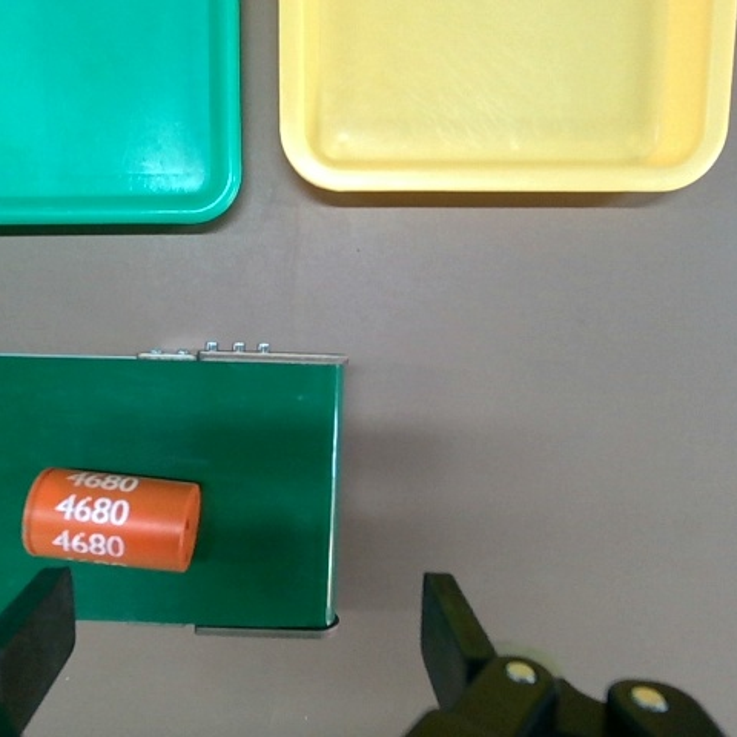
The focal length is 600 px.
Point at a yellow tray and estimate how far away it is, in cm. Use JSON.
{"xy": [703, 155], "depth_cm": 35.0}
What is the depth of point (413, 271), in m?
0.38
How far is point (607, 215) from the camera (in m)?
0.38
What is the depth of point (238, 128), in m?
0.36
